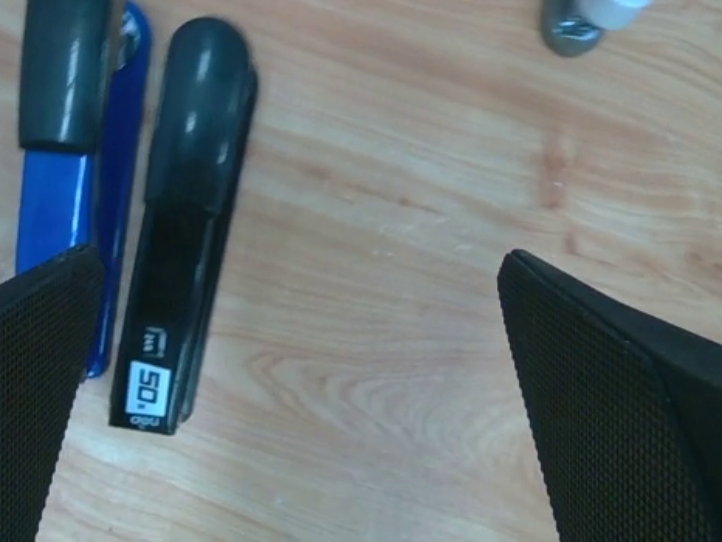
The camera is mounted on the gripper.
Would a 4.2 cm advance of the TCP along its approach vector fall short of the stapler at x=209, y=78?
yes

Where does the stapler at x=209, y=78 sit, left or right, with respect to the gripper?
Left.

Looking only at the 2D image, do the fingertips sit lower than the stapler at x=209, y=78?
Yes.

